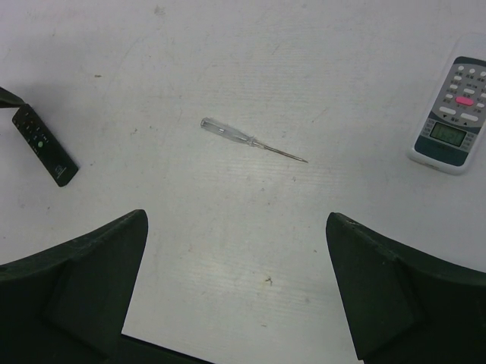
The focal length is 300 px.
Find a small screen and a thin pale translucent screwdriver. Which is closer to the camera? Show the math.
Small screen: at (448, 134), depth ≈ 27.9 cm
Thin pale translucent screwdriver: at (250, 141), depth ≈ 35.6 cm
Comparison: 27.9 < 35.6
Closer: small screen
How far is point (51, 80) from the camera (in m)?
0.464
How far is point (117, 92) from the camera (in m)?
0.423
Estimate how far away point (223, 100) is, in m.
0.372
